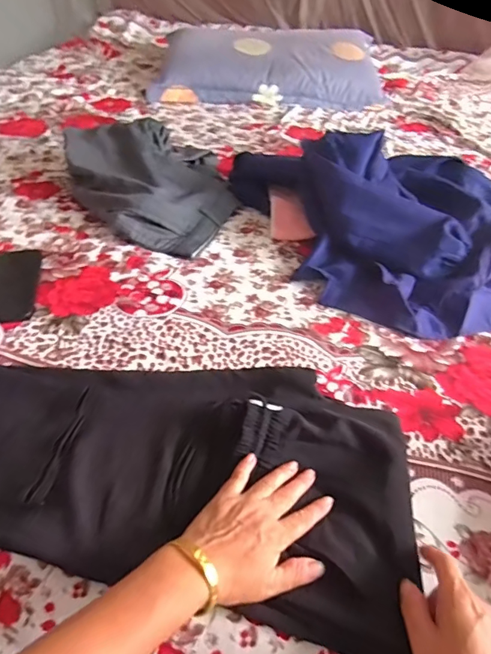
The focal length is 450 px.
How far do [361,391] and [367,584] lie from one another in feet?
0.762

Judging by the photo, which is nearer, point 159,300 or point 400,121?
point 159,300

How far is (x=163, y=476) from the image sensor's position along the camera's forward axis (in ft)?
1.473

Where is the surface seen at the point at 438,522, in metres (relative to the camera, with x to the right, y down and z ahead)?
(0.188, 0.191, 0.436)

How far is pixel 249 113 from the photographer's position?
4.044 feet

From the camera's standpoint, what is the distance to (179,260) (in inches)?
29.23

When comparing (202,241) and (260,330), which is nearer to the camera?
(260,330)

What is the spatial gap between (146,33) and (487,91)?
1171 millimetres

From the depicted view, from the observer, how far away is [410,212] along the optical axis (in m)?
0.711

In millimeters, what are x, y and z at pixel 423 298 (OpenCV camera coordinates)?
(268, -43, 673)

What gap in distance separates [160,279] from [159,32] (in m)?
1.380

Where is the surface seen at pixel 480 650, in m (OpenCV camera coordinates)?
(0.158, 0.218, 0.301)

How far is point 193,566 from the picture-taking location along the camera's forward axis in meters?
0.338

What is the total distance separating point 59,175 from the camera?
931 mm

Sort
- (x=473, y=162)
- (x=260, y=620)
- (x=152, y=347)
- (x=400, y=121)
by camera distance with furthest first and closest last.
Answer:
(x=400, y=121), (x=473, y=162), (x=152, y=347), (x=260, y=620)

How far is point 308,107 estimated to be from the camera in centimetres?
127.1

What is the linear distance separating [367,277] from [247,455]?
0.371m

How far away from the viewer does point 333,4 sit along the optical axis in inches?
58.91

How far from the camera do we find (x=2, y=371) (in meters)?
0.524

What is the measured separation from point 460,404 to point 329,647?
320 mm

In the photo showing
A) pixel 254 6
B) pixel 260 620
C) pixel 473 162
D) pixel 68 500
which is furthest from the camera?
pixel 254 6

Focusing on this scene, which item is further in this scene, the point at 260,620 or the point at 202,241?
the point at 202,241

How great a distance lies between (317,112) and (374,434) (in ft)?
3.483
